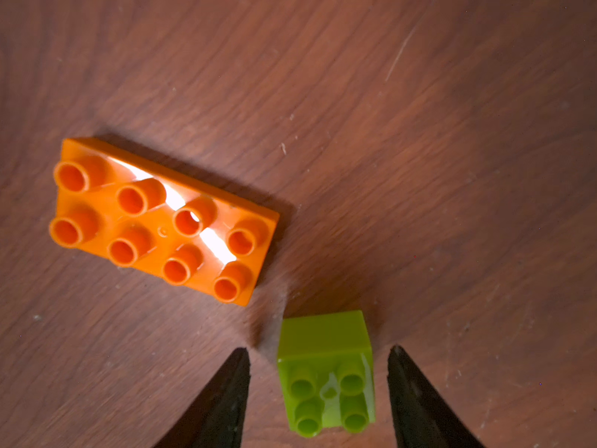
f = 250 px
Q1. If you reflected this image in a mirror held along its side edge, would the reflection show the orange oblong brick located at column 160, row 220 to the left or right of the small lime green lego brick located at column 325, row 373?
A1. right

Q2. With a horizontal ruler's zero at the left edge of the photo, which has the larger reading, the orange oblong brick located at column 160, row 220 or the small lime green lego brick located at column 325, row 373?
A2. the small lime green lego brick

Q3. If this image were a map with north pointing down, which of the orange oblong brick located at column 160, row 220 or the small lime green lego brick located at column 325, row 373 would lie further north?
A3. the small lime green lego brick

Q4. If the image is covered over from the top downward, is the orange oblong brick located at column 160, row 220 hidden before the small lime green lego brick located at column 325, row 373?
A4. yes

